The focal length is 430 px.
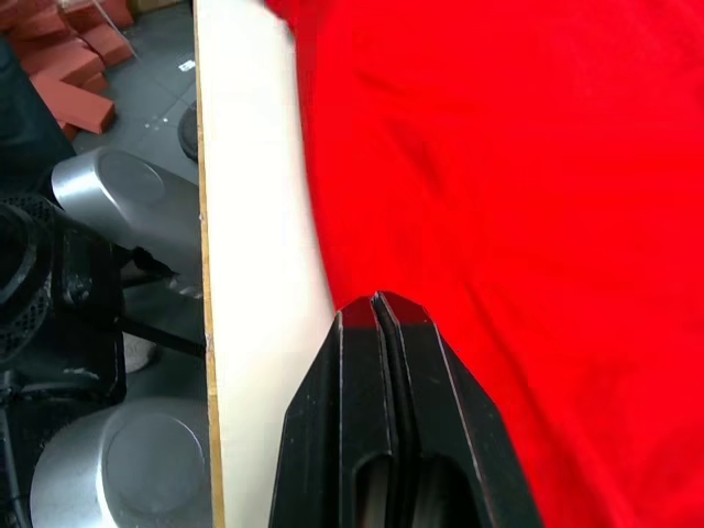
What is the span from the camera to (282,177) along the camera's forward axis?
16.1 cm

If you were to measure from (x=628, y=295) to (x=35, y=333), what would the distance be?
25.9 centimetres

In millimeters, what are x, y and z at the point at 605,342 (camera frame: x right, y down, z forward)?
(69, 22, 117)

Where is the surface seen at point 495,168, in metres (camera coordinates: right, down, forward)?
(0.051, -0.033, 0.153)

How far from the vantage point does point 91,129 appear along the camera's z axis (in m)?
1.170

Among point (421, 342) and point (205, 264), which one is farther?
point (205, 264)

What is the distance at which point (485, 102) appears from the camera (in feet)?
0.571

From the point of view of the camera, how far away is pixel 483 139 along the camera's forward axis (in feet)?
0.530

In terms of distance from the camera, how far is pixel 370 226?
143mm

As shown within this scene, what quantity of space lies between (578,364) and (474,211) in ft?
0.185

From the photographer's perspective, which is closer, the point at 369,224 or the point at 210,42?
the point at 369,224

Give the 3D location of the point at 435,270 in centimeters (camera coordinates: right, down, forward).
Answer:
(2.5, 0.3, 13.2)

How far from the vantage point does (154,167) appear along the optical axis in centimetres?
37.3

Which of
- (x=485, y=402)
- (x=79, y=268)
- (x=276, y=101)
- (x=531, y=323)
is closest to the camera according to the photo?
(x=485, y=402)

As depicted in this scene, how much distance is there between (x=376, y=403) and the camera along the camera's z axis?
0.199ft

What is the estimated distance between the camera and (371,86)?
0.184 meters

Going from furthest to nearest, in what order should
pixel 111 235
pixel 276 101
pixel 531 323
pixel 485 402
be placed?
pixel 111 235, pixel 276 101, pixel 531 323, pixel 485 402

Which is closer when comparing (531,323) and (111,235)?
(531,323)

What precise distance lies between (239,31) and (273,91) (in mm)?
44

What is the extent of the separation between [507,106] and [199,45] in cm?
13.9

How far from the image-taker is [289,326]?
13.0cm

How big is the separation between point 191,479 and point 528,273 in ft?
0.729

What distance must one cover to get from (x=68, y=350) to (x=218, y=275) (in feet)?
0.519
